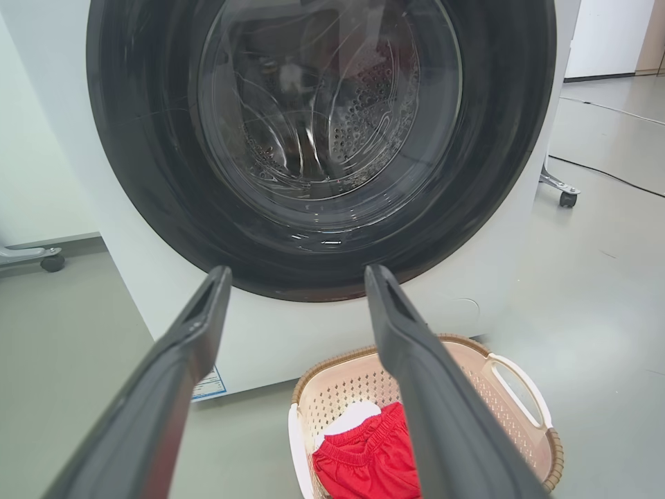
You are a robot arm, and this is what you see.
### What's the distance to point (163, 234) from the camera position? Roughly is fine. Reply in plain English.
It's about 15 in away.

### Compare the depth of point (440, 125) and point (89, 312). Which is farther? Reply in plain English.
Point (89, 312), it's more distant.

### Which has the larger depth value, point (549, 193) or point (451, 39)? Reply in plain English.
It would be point (549, 193).

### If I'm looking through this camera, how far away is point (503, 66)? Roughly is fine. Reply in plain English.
Looks like 15 in.

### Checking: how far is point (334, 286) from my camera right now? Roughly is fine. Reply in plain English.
That's 18 in.

